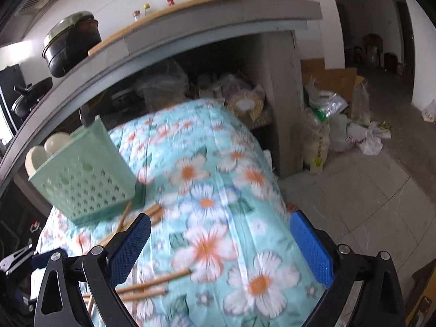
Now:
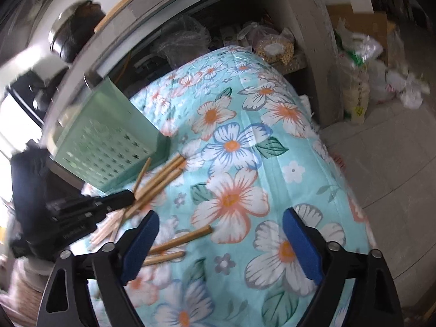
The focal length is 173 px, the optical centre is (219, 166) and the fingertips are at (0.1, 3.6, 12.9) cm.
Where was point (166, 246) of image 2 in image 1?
[148, 284]
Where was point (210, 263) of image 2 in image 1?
[191, 298]
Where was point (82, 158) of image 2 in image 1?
[60, 188]
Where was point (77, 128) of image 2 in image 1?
[62, 160]
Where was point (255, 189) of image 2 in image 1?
[226, 239]
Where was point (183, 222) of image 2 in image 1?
[164, 265]
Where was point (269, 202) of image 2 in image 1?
[238, 250]
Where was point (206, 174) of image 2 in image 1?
[184, 225]
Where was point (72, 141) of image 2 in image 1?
[54, 171]
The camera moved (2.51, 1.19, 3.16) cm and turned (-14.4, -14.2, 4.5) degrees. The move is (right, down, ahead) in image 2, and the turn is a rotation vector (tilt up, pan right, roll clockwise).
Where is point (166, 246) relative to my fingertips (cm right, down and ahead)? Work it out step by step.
Same point in image 1: (148, 284)
Lens distortion: too large to triangulate
Depth by eye ≈ 15.4 cm
Right of the camera ≈ -5.3 cm
Down from the camera ≈ 8.0 cm
From the fingertips = (right, down, depth) - fingertips = (-5.3, 8.0, 15.4) - (0.1, 3.6, 12.9) = (-5.4, 4.4, 2.5) cm
Between the fingers? no
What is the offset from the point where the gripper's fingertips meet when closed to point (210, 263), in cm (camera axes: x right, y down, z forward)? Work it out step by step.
Same point in image 1: (191, 298)
Lens distortion: too large to triangulate
Depth by eye ≈ 12.4 cm
Right of the camera ≈ -0.7 cm
Down from the camera ≈ 7.8 cm
From the fingertips = (right, down, depth) - fingertips = (-0.7, 7.8, 12.4) - (0.1, 3.6, 12.9) = (-0.8, 4.2, -0.5) cm
Between the fingers? no
